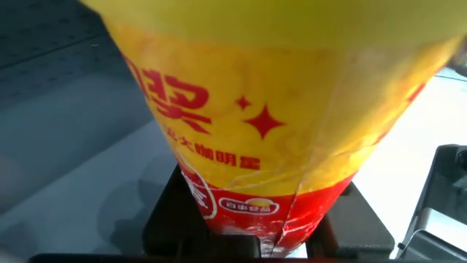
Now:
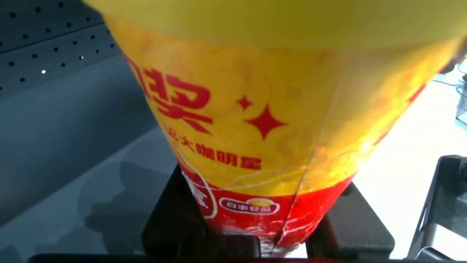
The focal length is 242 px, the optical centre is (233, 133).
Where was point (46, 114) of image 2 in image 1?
[54, 115]
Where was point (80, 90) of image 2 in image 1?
[85, 94]
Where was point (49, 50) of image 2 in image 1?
[58, 59]
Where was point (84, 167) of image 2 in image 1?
[85, 160]
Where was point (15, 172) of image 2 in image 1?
[26, 164]
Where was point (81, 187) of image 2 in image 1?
[82, 177]
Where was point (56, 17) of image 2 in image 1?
[62, 30]
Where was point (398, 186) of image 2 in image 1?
[393, 175]
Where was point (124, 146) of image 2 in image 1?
[122, 141]
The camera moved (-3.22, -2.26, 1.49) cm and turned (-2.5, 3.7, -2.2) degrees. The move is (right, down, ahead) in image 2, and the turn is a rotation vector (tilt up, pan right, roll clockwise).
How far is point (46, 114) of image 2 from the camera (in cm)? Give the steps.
Same point in image 1: (54, 115)
Lens distortion: small
With the camera's turn undone = (54, 115) rotated by (2.5, -3.7, 2.2) degrees = (29, 96)
Shift in y = 96 - 114 = -18 px
Pixels from centre = 96 - 133 = -37 px
Depth = (focal length * move down - pixels from centre * move ahead) / shift = (242 * (-2.26) - (-37) * 1.49) / (-18) = (-546.92 - (-55.13)) / (-18) = -491.79 / (-18) = 27.3 cm
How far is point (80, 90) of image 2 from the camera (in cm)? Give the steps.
Same point in image 1: (85, 94)
Lens distortion: small
With the camera's turn undone = (85, 94) rotated by (2.5, -3.7, 2.2) degrees = (63, 75)
Shift in x = 63 - 80 = -17 px
Pixels from centre = 63 - 233 = -170 px
Depth = (focal length * move right - pixels from centre * move ahead) / shift = (242 * (-3.22) - (-170) * 1.49) / (-17) = (-779.24 - (-253.3)) / (-17) = -525.94 / (-17) = 30.9 cm
